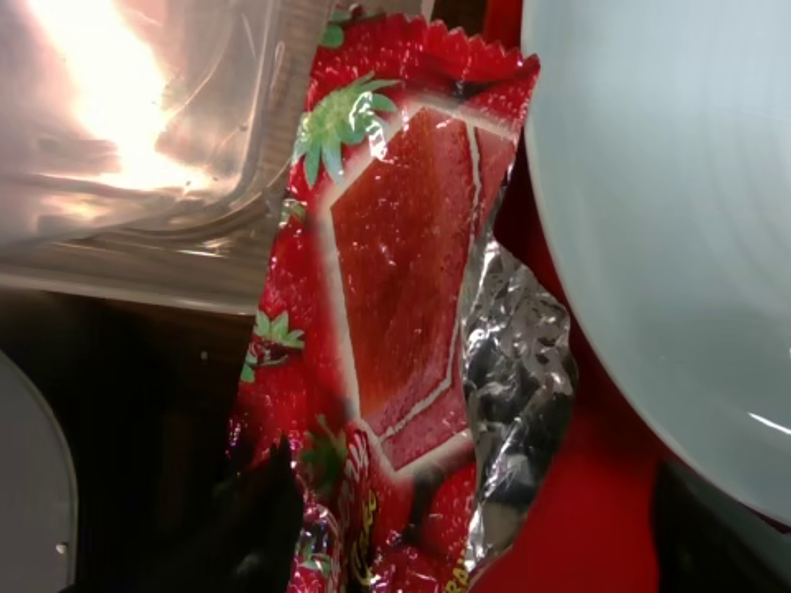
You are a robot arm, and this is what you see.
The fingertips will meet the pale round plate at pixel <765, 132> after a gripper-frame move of 64 millimetres right, 54 millimetres up and 49 millimetres forward.
